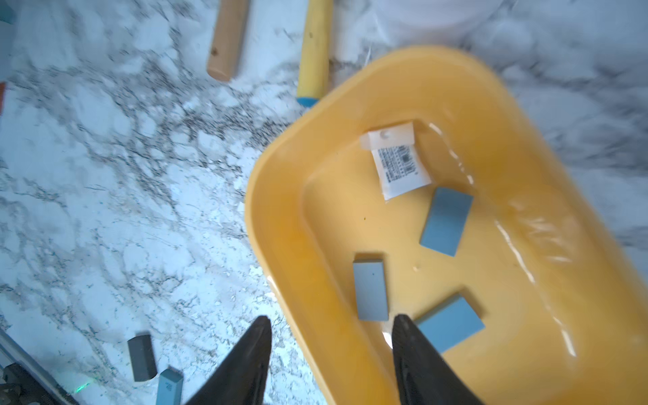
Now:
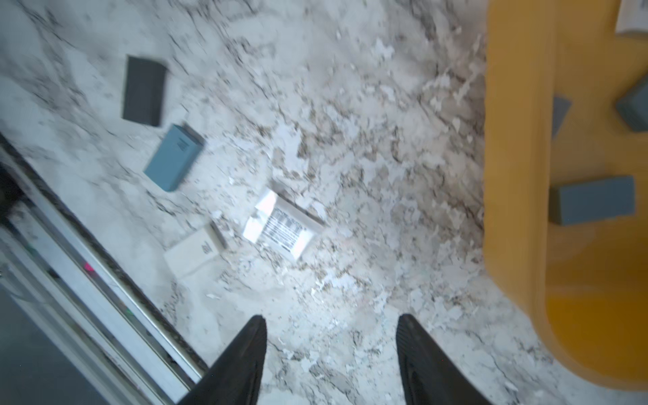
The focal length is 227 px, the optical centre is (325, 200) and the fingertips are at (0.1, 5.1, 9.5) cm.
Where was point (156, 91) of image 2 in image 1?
[147, 353]
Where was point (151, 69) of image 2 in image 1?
[141, 341]
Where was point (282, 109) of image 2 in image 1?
[216, 334]
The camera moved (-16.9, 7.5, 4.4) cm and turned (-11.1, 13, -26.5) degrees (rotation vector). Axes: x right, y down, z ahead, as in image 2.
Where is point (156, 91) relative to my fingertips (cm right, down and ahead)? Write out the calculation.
Same point in image 1: (147, 353)
Lens distortion: small
Without the rotation = (147, 353) rotated by (11.1, -13, 26.5) degrees = (11, 208)
Disparity in x = 11 - 156 = -145 px
Pixels from centre = 11 - 325 = -314 px
Depth = (focal length × move right - pixels from centre × move ahead) / disparity = (227 × (-16.9) - (-314) × 4.4) / (-145) = (-3836.3 - (-1381.6)) / (-145) = -2454.7 / (-145) = 16.9 cm
Right of the camera ≈ -12.6 cm
Down from the camera ≈ -7.7 cm
From the fingertips = (right, down, depth) - fingertips = (-12.6, -7.7, 16.9) - (0.1, 5.1, 9.5) = (-12.7, -12.8, 7.4) cm
Is that point where the fingertips would close? no
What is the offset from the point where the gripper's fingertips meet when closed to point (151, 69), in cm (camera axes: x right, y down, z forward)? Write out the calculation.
Same point in image 1: (141, 341)
Lens distortion: small
Without the rotation = (141, 341) rotated by (11.1, -13, 26.5) degrees = (6, 192)
Disparity in x = 6 - 151 = -145 px
Pixels from centre = 6 - 325 = -319 px
Depth = (focal length × move right - pixels from centre × move ahead) / disparity = (227 × (-16.9) - (-319) × 4.4) / (-145) = (-3836.3 - (-1403.6)) / (-145) = -2432.7 / (-145) = 16.8 cm
Right of the camera ≈ -13.0 cm
Down from the camera ≈ -9.1 cm
From the fingertips = (right, down, depth) - fingertips = (-13.0, -9.1, 16.8) - (0.1, 5.1, 9.5) = (-13.1, -14.2, 7.3) cm
Is that point where the fingertips would close? no
